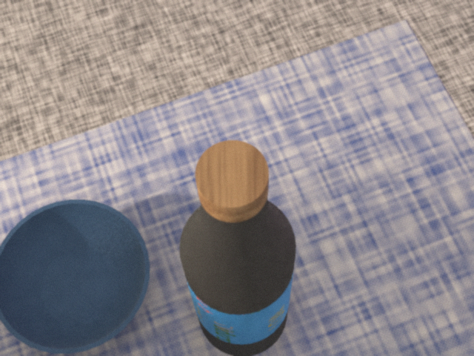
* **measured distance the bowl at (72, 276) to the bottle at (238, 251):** 21.4 centimeters
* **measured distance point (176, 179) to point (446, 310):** 20.8 centimeters
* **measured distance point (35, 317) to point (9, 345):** 2.7 centimeters
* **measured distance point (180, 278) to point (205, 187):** 23.5 centimeters
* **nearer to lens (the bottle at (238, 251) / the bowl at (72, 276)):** The bottle
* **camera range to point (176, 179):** 57.2 centimeters
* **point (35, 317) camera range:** 52.4 centimeters
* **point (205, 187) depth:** 31.8 centimeters
